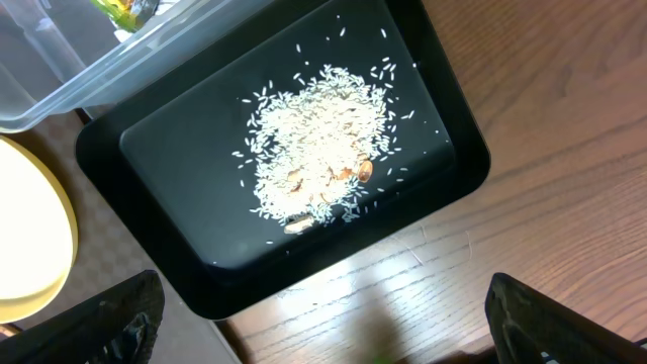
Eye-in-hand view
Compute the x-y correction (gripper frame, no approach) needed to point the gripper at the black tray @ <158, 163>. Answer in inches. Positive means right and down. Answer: (-5.5, 1.3)
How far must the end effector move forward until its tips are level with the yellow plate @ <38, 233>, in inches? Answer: 6.9
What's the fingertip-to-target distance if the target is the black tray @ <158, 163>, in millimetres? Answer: 238
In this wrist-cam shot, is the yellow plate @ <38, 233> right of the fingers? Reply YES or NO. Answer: NO
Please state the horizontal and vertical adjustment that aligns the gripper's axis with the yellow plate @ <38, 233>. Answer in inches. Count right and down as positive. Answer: (-10.2, 3.8)
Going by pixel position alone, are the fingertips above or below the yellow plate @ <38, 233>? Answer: below
